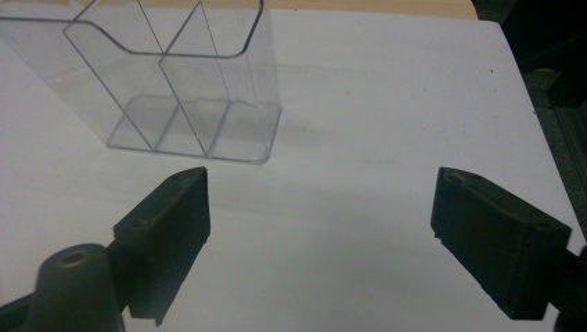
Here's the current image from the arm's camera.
Straight-line distance, the spot at 363,269 to the organizer at 180,76?
[A] 118 cm
[B] 14 cm
[C] 28 cm
[D] 58 cm
[B]
I wonder if the spot at 291,111 is further away from the camera than the organizer at 180,76.
[A] Yes
[B] No
[A]
How much distance separates the camera from the spot at 43,39?
[A] 129 cm
[B] 30 cm
[C] 15 cm
[D] 62 cm
[C]
How much larger is the depth of the spot at 407,172 than that of the spot at 267,299 (cm)? No need to be exact.
4 cm
Does the gap between the lens and the spot at 363,269 exceed 40 cm?
[A] Yes
[B] No
[B]
Can you tell how far the spot at 274,288 is from the camera?
[A] 16 cm
[B] 25 cm
[C] 40 cm
[A]
Please tell me the depth of the spot at 393,282 as seen from the camera.
[A] 100 cm
[B] 54 cm
[C] 16 cm
[D] 29 cm
[C]
